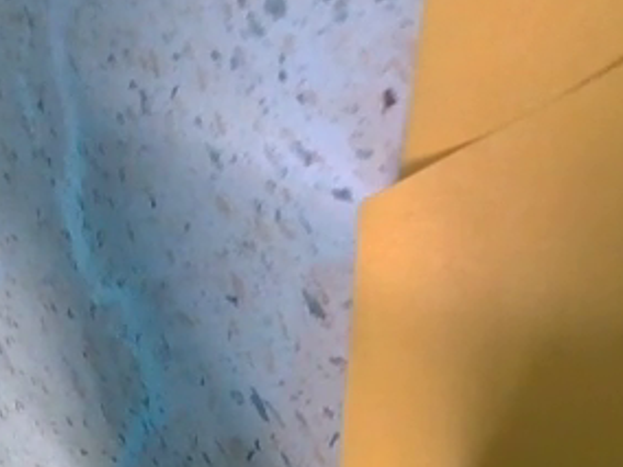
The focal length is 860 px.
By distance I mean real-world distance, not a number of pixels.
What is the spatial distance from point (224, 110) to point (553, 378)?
5.4 centimetres

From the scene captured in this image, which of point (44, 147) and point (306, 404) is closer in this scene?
point (306, 404)

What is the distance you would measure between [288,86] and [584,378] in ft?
0.149

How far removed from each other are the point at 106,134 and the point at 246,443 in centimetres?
5.1

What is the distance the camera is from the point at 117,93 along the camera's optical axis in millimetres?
130

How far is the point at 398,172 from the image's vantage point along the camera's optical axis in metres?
0.085

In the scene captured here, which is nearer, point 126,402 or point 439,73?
point 439,73

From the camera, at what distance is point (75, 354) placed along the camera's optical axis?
185 millimetres

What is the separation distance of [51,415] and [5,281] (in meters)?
0.034

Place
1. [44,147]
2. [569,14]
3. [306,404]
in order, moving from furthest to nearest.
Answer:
1. [44,147]
2. [306,404]
3. [569,14]

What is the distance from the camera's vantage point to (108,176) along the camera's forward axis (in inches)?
5.60

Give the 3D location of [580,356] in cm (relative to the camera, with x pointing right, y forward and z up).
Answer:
(2.3, 7.1, -1.1)

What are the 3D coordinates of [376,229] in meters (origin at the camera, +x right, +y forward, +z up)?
(0.007, 0.089, 0.000)

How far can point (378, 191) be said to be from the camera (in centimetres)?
8.8

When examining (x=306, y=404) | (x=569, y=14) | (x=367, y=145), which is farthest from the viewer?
(x=306, y=404)

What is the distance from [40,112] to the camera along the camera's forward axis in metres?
0.158

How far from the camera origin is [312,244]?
0.331 feet

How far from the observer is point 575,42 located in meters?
0.062

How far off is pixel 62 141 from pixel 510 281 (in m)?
0.100

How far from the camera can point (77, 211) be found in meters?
0.158

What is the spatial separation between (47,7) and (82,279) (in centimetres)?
5.0

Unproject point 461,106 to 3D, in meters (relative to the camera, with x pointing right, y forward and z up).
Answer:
(0.013, 0.074, 0.011)
